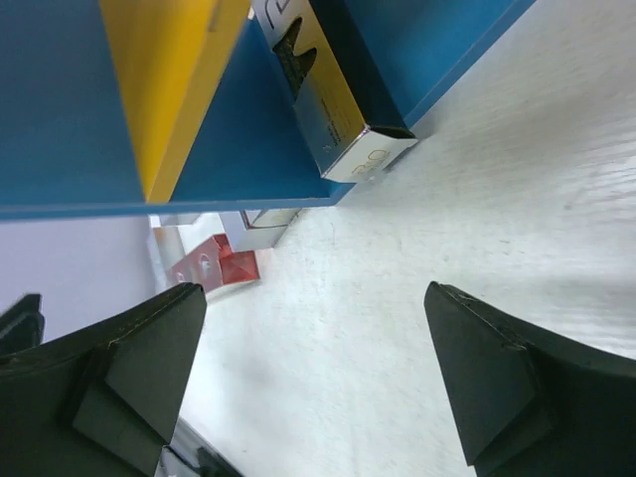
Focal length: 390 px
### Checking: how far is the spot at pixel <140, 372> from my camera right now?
9.9 cm

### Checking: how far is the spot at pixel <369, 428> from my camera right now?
29.2 cm

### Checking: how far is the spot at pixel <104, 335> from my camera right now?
9.3 cm

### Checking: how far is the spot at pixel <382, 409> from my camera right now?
28.0 cm

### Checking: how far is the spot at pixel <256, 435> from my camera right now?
44.9 cm

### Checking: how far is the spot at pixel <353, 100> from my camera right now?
20.6 cm

